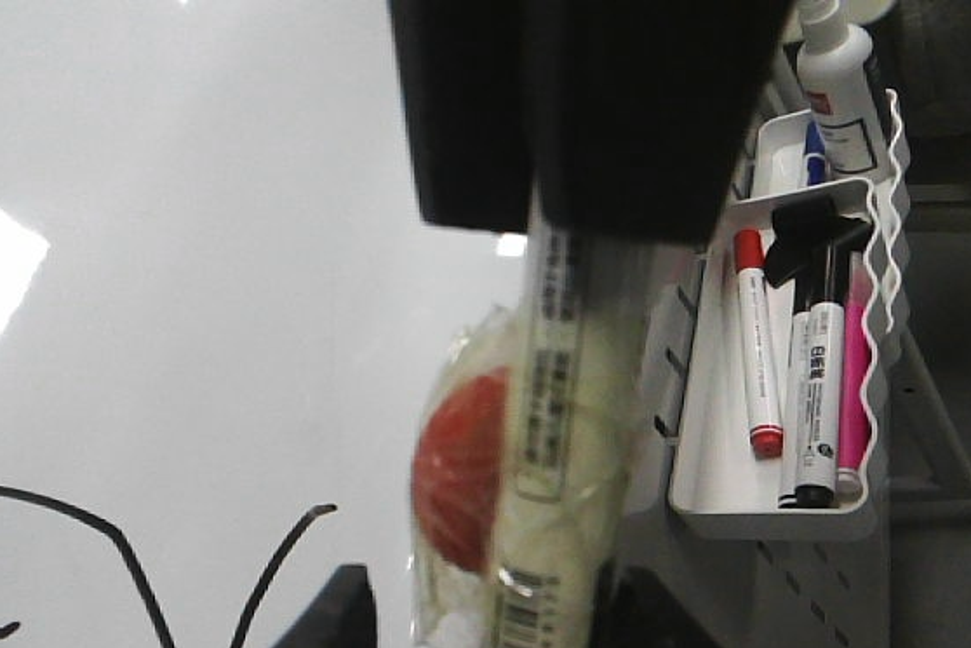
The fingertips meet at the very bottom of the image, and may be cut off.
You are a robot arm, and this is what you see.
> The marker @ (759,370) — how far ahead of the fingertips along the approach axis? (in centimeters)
30.1 cm.
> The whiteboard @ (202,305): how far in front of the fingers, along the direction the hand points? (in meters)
0.148 m.
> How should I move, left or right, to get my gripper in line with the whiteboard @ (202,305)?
Left.
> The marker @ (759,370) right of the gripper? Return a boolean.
True
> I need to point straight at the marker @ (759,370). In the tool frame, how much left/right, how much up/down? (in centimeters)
13.7 cm to the right, 7.1 cm down.
